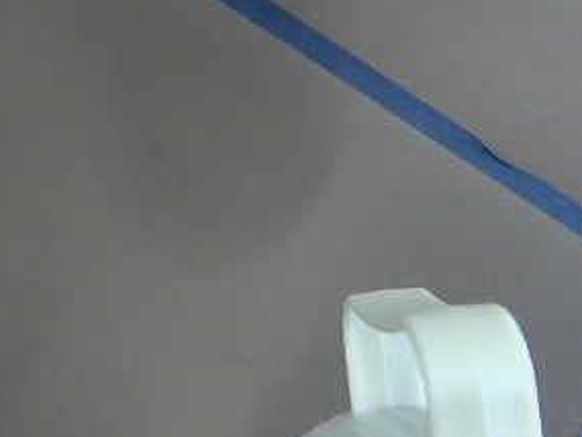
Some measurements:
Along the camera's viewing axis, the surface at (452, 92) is 0.359 metres out.
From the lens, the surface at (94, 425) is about 0.349 metres away.
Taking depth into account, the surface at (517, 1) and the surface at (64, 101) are 0.170 metres apart.
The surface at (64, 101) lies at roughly 0.330 metres from the camera.
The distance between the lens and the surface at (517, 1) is 0.359 metres.
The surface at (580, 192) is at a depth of 0.376 metres.
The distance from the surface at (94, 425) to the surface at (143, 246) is 0.070 metres.
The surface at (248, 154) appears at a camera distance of 0.346 metres.
